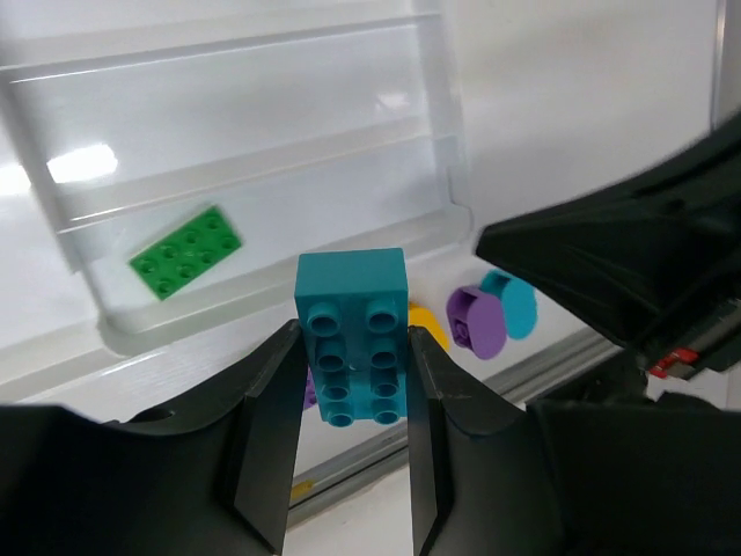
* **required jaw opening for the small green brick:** 3 cm
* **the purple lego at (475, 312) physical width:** 5 cm
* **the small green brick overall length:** 6 cm
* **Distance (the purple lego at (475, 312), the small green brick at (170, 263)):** 24 cm
